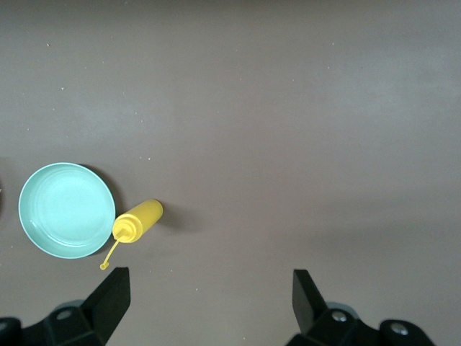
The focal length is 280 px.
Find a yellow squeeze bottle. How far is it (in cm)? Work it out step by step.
Pixel: (132, 223)
Opposite edges: (115, 219), (135, 241)
Span in pixels = sqrt((135 - 115)^2 + (241 - 219)^2) = 30 px
Actual span ≈ 4.6 cm
Depth = focal length * actual span / span in pixels = 280 * 4.6 / 30 = 42.9 cm
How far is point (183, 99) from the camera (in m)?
0.553
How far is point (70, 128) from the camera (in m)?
0.567
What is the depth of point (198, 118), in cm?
55.6
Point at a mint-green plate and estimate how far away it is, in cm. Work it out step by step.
Pixel: (66, 202)
Opposite edges: (19, 210), (114, 210)
Span in pixels = 114 - 19 = 95 px
Actual span ≈ 19.6 cm
Depth = focal length * actual span / span in pixels = 280 * 19.6 / 95 = 57.8 cm
